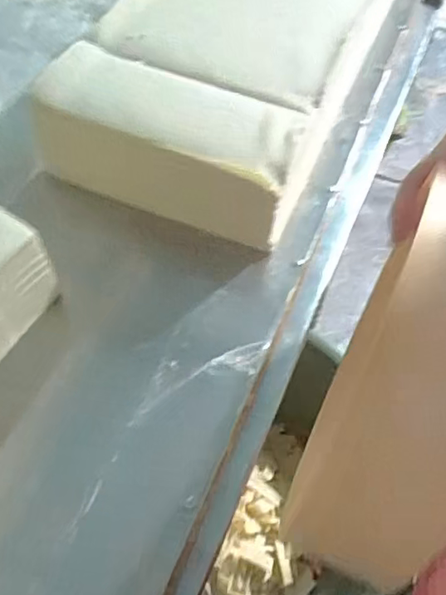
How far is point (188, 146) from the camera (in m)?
0.52
